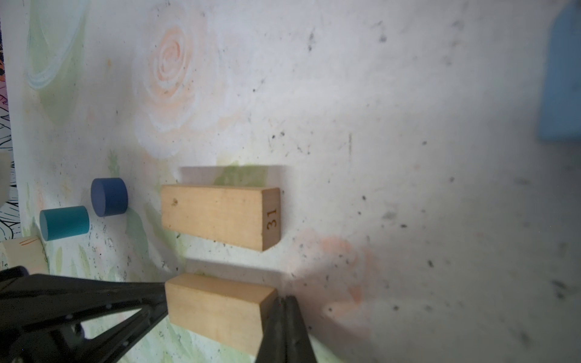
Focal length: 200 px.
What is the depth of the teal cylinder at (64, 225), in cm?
20.0
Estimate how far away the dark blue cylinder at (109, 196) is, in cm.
16.1
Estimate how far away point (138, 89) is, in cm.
15.0
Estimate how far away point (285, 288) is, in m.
0.098
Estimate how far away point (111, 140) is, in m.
0.179
